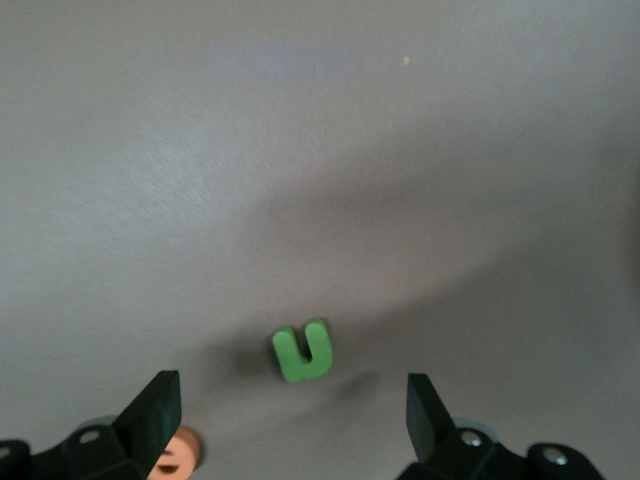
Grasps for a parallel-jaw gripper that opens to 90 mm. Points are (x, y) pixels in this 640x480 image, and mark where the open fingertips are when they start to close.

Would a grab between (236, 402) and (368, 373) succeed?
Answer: No

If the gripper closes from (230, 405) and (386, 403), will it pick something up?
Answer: No

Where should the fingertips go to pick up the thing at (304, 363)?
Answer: [[236, 359], [372, 344]]

